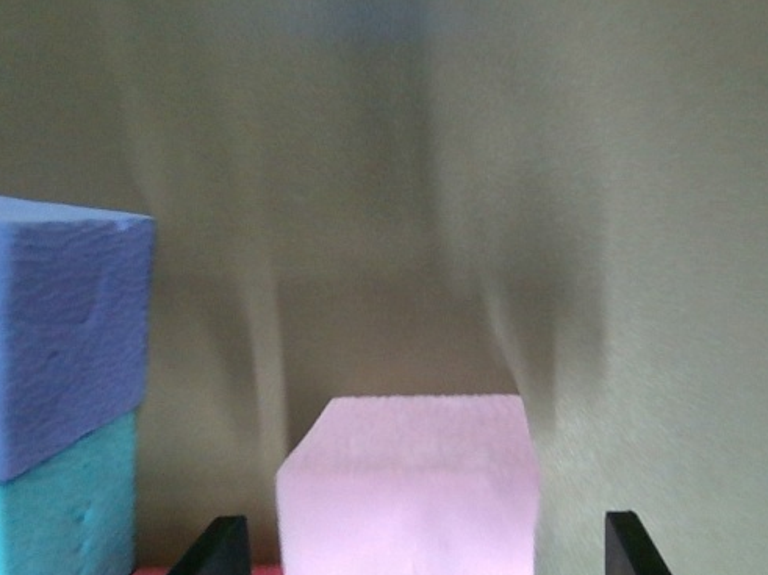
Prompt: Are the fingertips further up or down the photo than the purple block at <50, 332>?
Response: Down.

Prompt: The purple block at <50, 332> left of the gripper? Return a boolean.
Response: True

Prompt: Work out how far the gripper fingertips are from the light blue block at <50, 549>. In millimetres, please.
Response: 97 millimetres.

